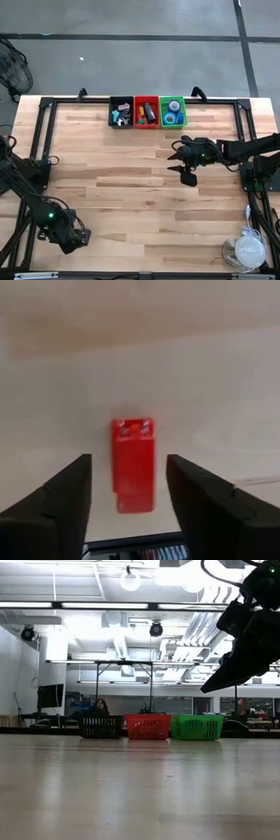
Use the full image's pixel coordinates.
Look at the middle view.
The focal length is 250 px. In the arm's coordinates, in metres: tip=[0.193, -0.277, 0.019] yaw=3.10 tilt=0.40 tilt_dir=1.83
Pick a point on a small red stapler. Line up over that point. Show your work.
Small red stapler: at (133, 465)
Where the gripper would land: (126, 453)
Error right in the image ≈ 0.003 m
Error up in the image ≈ -0.007 m
Image right, in the arm's axes = (cos(yaw), sin(yaw)) = (cos(3.10), sin(3.10)) = (-0.999, 0.042)
Image up, in the arm's axes = (-sin(yaw), cos(yaw)) = (-0.042, -0.999)
Move = error right × image right + error up × image up = 0.003 × (-0.999, 0.042) + (-0.007) × (-0.042, -0.999) = (-0.003, 0.007) m
Target = tip + move = (0.193, -0.277) + (-0.003, 0.007) = (0.190, -0.270) m
Length of the move = √((-0.003)² + 0.007²) = 0.008 m
Lined up to begin with (within 0.02 m)? 0.008 < 0.02, so yes
